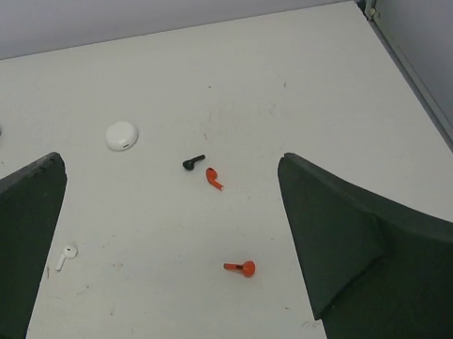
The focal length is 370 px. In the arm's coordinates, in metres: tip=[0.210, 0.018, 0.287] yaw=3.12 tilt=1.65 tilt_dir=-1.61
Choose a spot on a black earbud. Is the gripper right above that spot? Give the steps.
Black earbud: at (189, 163)
Spot straight below the gripper: (233, 333)
Gap right in the image ≈ -0.034 m
Gap up in the image ≈ 0.199 m
Image right, in the arm's axes = (cos(yaw), sin(yaw)) = (cos(3.12), sin(3.12)) = (-1.000, 0.022)
Image up, in the arm's axes = (-sin(yaw), cos(yaw)) = (-0.022, -1.000)
Move = gap right × image right + gap up × image up = -0.034 × (-1.000, 0.022) + 0.199 × (-0.022, -1.000) = (0.030, -0.200) m
New position = tip + move = (0.210, 0.018) + (0.030, -0.200) = (0.240, -0.182) m
Length of the move = √(0.030² + (-0.200)²) = 0.202 m
Lined up (within 0.02 m)? 0.202 ≥ 0.02, so no
